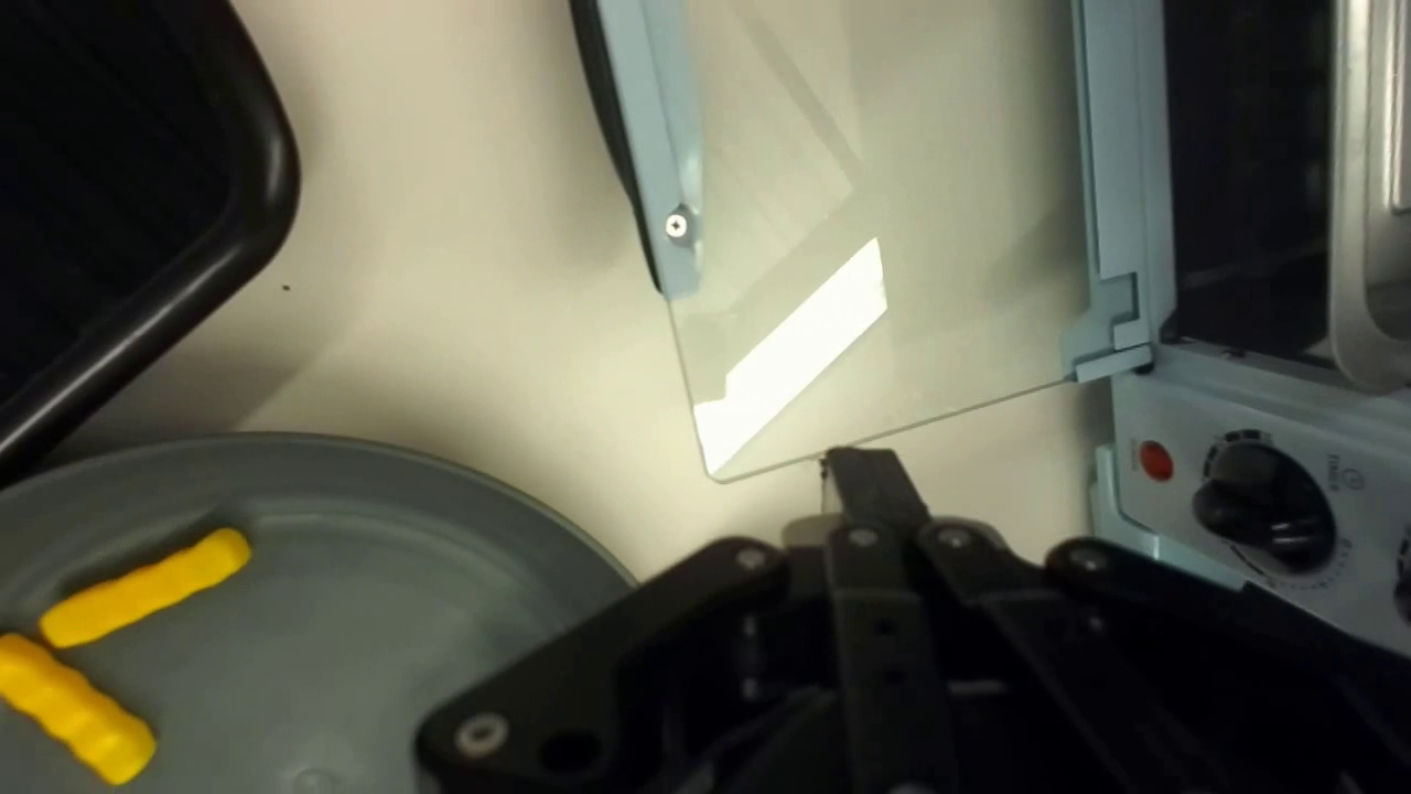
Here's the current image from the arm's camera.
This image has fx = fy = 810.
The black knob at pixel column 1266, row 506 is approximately 0.036 meters in width.
